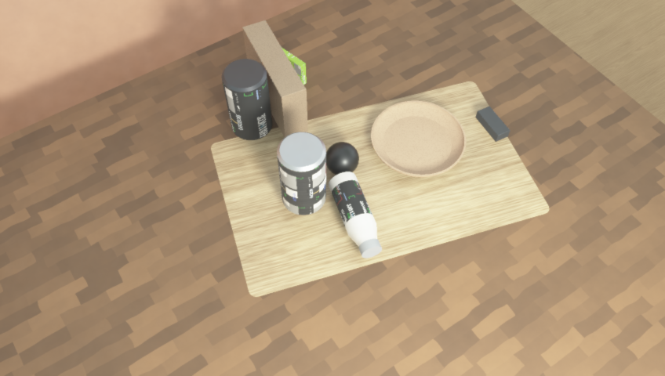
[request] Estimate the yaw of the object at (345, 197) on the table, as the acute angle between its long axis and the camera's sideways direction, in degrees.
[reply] 71
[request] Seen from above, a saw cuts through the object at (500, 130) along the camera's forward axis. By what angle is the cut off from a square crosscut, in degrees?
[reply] 63
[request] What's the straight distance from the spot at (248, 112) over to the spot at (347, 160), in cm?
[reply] 16.4
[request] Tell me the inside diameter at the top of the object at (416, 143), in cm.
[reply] 14.4
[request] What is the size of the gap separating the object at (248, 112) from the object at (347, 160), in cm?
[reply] 10.8
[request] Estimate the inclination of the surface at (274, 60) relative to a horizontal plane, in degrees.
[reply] 0
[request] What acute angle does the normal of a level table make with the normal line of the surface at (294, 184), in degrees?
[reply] 90
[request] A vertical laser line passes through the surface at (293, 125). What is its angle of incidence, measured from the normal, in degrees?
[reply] 90
